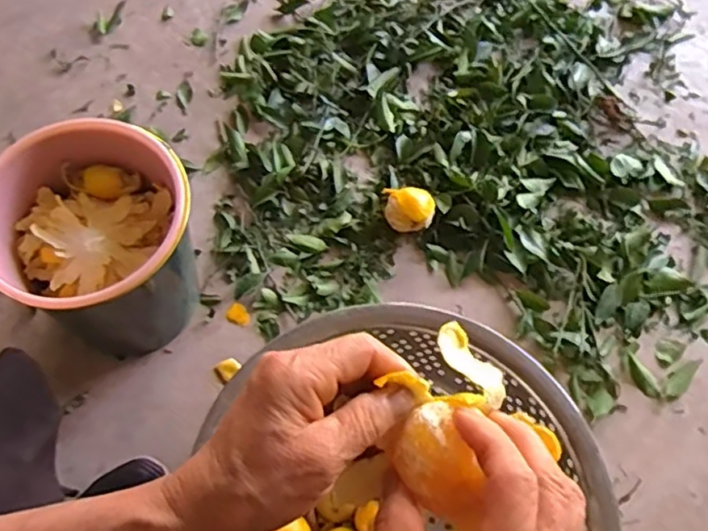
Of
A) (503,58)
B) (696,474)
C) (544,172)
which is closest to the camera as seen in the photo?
(696,474)

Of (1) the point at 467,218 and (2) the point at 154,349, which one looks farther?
(1) the point at 467,218

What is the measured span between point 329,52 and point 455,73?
205mm

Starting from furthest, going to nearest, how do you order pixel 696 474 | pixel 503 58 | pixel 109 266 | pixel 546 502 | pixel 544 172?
pixel 503 58 → pixel 544 172 → pixel 696 474 → pixel 109 266 → pixel 546 502

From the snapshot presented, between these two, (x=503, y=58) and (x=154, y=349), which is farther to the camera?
(x=503, y=58)

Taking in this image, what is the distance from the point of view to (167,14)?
1.043 metres

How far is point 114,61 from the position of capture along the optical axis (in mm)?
1009

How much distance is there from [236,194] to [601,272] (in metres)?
0.524

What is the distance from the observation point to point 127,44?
1.027 metres

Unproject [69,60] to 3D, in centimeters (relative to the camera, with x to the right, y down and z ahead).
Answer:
(-46.9, -33.7, 99.7)

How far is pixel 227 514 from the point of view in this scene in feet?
0.868

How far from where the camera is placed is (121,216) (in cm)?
69.6

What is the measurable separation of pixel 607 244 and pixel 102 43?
854 millimetres

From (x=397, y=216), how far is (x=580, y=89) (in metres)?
0.383

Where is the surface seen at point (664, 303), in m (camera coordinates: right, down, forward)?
(0.416, 0.050, 0.881)

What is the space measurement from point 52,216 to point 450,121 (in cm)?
59.0

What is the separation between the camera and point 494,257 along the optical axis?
35.01 inches

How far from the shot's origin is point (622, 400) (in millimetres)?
821

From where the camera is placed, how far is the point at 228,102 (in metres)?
0.985

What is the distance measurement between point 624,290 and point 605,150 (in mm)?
230

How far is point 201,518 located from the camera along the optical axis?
10.45 inches

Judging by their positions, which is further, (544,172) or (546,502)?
(544,172)

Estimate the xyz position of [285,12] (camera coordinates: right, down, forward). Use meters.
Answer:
(-0.119, -0.437, 1.074)
